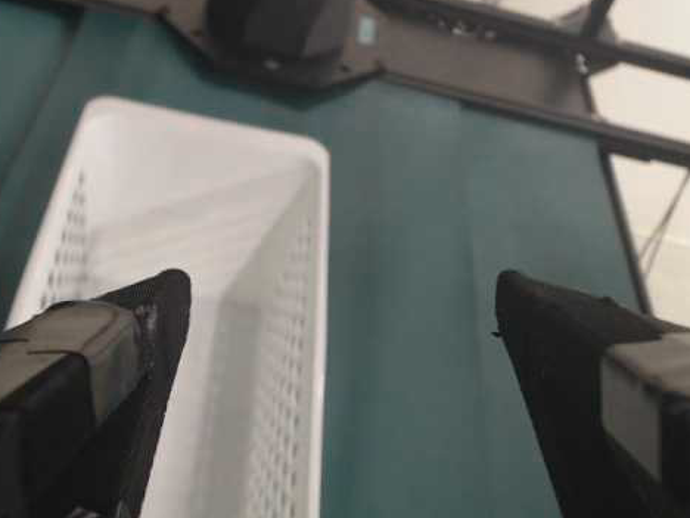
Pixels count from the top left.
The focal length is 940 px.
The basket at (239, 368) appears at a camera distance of 575 millimeters.
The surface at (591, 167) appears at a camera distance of 841 millimeters.
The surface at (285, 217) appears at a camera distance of 572 millimeters.
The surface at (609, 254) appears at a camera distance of 754 millimeters.
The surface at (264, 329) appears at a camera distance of 590 millimeters.
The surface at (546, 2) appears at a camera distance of 1568 millimeters.
